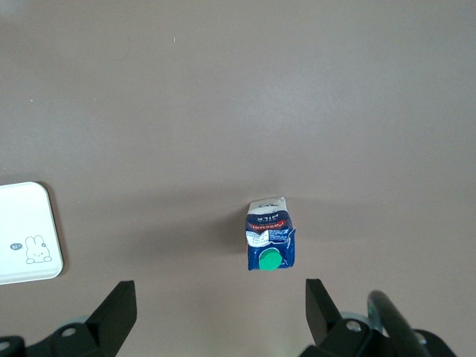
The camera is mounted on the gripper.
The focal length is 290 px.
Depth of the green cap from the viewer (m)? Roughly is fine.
0.41 m.
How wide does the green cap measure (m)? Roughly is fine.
0.03 m.
